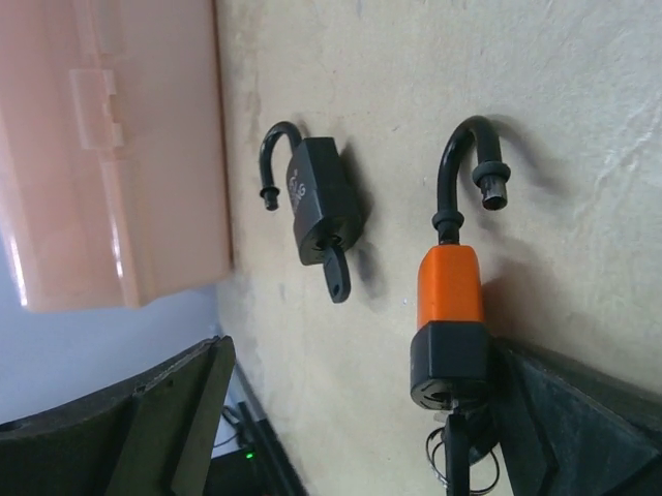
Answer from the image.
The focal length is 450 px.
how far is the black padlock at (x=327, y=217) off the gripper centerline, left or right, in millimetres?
Left by 14 millimetres.

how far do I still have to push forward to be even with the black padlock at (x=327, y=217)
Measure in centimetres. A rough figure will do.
Approximately 7 centimetres.

